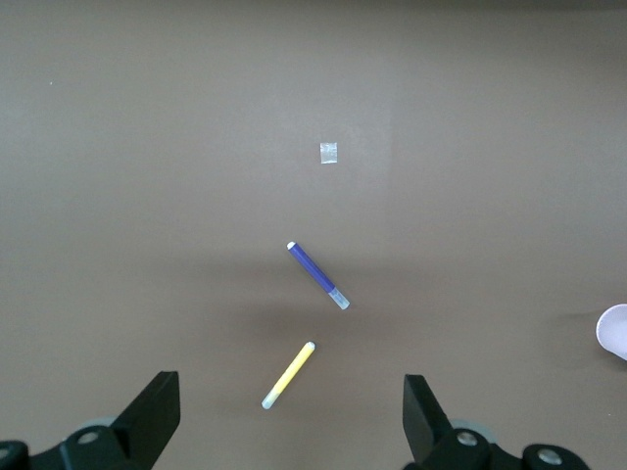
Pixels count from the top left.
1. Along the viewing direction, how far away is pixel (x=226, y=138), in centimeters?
56.2
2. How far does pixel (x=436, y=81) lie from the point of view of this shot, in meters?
0.548
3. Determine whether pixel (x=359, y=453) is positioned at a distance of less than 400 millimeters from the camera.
no
